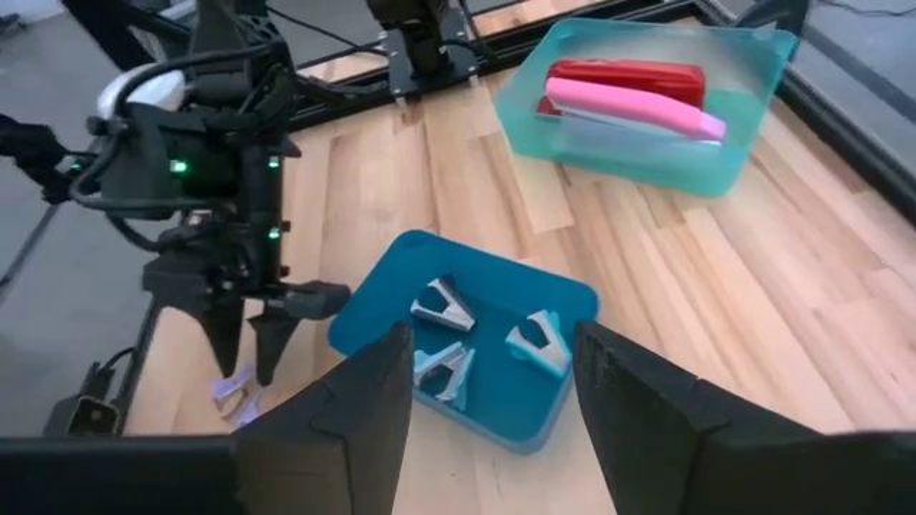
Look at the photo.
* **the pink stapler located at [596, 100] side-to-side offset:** right: 12.8 cm
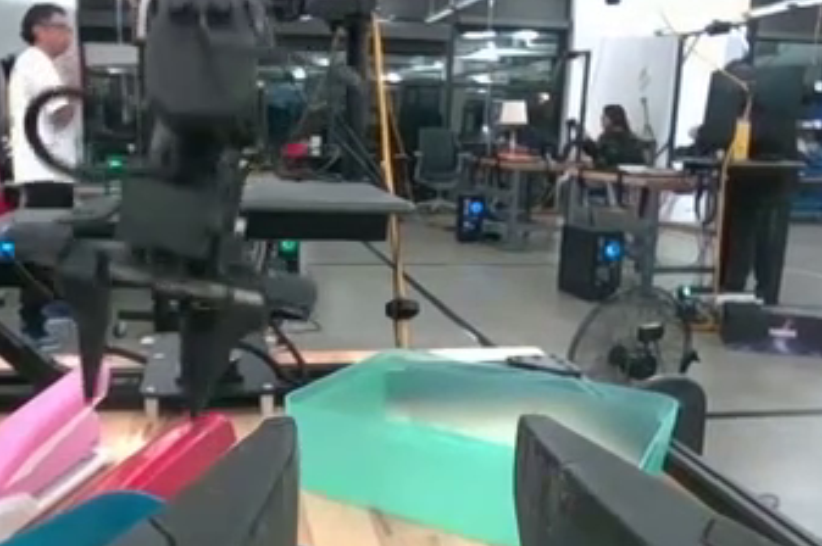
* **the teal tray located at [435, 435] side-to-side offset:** right: 5.2 cm
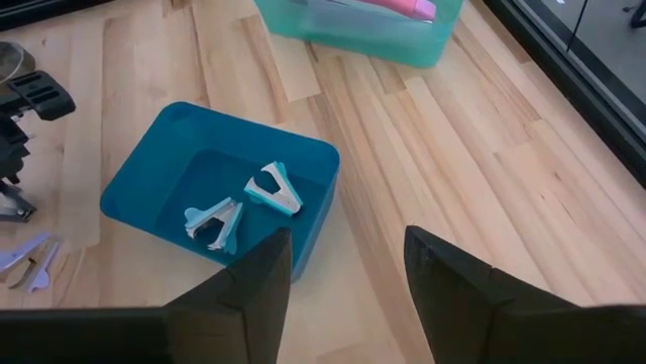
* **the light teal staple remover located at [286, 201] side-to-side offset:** left: 4.4 cm
